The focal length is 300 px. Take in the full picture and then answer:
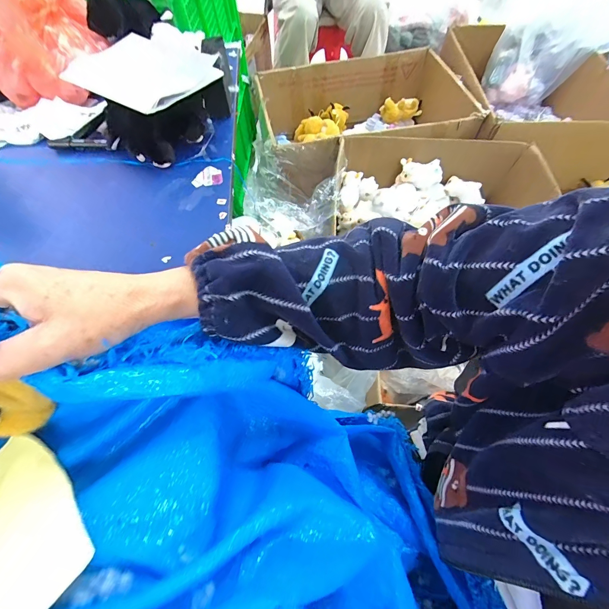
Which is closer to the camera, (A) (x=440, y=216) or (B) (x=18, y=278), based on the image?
(B) (x=18, y=278)

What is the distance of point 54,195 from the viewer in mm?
431

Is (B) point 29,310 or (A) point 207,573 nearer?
(B) point 29,310

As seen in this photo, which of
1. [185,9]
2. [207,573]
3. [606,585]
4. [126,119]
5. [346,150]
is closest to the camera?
[606,585]

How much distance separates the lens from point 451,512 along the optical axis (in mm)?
251

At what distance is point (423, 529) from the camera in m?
0.29

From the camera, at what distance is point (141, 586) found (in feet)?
0.65

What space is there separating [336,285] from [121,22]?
64.6 cm

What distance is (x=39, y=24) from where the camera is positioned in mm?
466

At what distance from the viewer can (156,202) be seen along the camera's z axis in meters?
0.40

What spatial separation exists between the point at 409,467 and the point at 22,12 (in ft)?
2.71

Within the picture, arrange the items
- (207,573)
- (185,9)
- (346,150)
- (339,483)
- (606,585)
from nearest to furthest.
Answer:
(606,585) → (207,573) → (339,483) → (185,9) → (346,150)

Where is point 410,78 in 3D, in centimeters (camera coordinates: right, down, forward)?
(41.4, -88.2, 117.5)

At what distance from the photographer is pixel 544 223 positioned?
7.53 inches

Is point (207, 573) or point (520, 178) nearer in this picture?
point (207, 573)

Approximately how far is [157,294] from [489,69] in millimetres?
1766

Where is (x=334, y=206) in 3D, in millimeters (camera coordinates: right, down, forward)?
(74, -241, 741)

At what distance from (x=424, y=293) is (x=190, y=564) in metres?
0.25

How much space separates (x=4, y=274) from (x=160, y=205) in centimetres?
25.8

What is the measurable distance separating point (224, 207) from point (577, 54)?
164.4cm

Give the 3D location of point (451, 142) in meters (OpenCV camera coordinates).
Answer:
(0.428, -0.471, 0.874)

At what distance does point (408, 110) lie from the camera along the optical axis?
49.55 inches

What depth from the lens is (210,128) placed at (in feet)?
1.62
